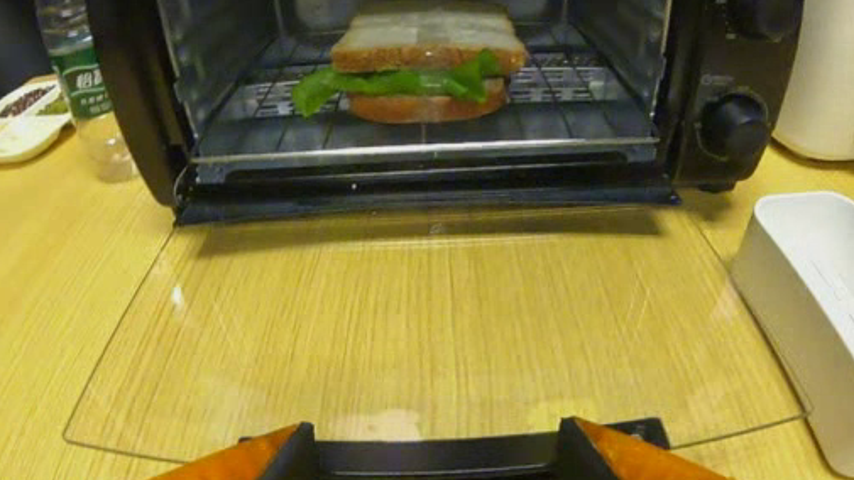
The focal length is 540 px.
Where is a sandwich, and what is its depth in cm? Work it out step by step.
Pixel: (428, 54)
Opposite edges: (332, 60), (525, 60)
Span in pixels = 525 - 332 = 193 px
True span ≈ 9.7 cm
Distance = focal length * true span / span in pixels = 540 * 9.7 / 193 = 27.1 cm
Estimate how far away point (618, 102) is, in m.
0.284
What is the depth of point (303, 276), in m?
0.247
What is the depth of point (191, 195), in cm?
25.8
